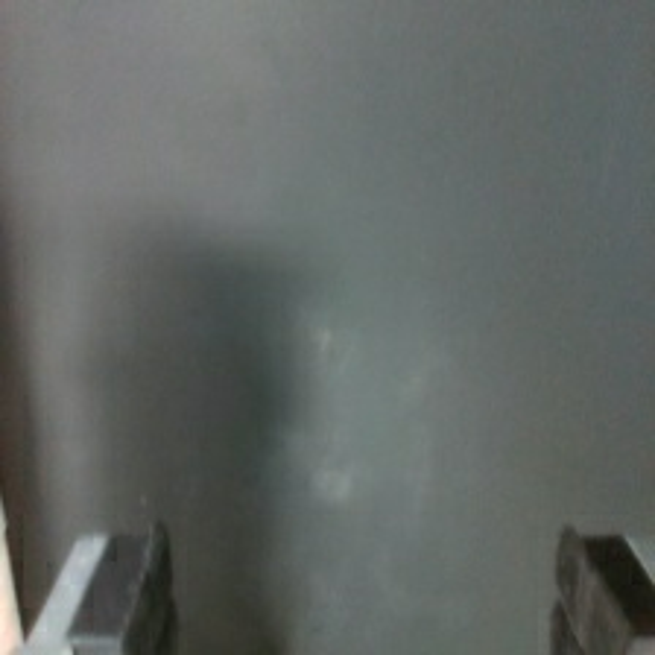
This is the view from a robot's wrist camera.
Between the bare dark table located at 323,293 and pixel 372,495, how far is it?
[A] 8.7 cm
[B] 5.5 cm
B
distance from camera to the bare dark table located at 323,293?
[A] 7.8 cm
[B] 15.8 cm
[C] 3.8 cm
[D] 1.9 cm
B
Hey, which is nearer the camera, pixel 571,57 or pixel 206,431?
[A] pixel 206,431
[B] pixel 571,57
B
Which has the lower depth value, pixel 232,217 or pixel 80,527?
[A] pixel 232,217
[B] pixel 80,527
A
Estimate the camera's range to pixel 372,302.
[A] 30.7 cm
[B] 16.0 cm
[C] 8.4 cm
B
ok so pixel 45,261 and pixel 372,495, which one is further away from the camera in this shot
[A] pixel 45,261
[B] pixel 372,495
B
How far is pixel 206,431 to pixel 232,217?
[A] 8.5 cm
[B] 14.9 cm
[C] 4.9 cm
C
Estimate how far pixel 80,527 lies from pixel 45,261 in the physical scene.
[A] 6.3 cm
[B] 10.1 cm
[C] 3.9 cm
[D] 16.0 cm
A
